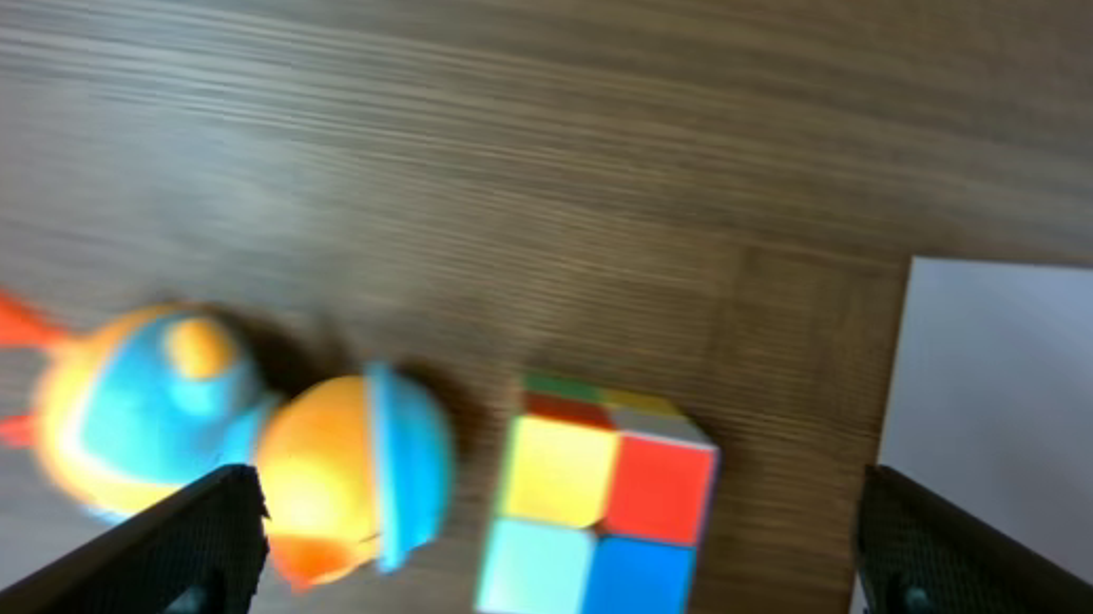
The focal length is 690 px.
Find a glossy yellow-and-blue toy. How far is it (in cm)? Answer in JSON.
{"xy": [155, 410], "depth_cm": 15.8}
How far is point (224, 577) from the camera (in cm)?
8.5
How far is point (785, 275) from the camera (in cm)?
21.8
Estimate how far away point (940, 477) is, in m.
0.188
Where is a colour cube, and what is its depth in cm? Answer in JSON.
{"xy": [610, 463], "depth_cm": 16.5}
